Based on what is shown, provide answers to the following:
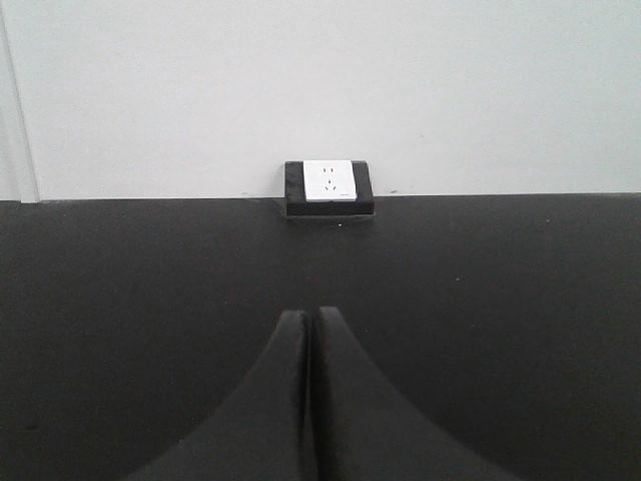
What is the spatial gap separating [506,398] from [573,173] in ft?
2.080

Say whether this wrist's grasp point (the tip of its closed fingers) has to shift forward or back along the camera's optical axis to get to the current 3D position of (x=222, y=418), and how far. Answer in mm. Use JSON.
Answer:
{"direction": "back", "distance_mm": 47}

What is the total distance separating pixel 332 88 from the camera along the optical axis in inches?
32.59

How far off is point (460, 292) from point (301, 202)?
302mm

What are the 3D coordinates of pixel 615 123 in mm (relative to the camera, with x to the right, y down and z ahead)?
(553, -169, 901)

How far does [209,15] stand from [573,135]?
666 mm

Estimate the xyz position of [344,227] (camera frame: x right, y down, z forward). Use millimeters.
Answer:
(54, 17, 772)

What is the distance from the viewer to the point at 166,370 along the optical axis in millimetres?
466

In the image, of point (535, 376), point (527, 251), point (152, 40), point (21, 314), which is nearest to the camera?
point (535, 376)

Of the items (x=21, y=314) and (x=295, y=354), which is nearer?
(x=295, y=354)

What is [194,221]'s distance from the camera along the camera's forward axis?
2.567 feet

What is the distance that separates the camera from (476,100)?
85.8cm

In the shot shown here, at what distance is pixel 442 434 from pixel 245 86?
0.794 metres

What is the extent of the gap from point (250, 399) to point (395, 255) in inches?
24.67

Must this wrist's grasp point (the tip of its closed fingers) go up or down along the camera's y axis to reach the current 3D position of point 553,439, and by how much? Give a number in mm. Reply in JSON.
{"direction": "down", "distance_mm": 148}

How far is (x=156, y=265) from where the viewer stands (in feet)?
2.145

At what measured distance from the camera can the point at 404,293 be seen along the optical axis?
1.967 ft

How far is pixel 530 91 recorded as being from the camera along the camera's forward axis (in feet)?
2.823

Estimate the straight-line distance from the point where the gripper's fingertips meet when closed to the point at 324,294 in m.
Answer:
0.478

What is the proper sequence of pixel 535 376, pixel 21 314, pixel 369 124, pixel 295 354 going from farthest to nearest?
pixel 369 124
pixel 21 314
pixel 535 376
pixel 295 354

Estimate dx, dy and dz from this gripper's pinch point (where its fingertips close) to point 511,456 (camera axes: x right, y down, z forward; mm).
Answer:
(155, 154, 262)

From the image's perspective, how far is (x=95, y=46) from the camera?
0.769m

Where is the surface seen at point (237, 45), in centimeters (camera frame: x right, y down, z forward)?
(-11.4, -27.2, 78.7)

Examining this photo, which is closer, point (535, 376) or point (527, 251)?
point (535, 376)

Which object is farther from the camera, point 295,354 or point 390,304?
point 390,304

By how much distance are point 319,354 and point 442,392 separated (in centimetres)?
38.5

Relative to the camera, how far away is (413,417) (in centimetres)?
7.4
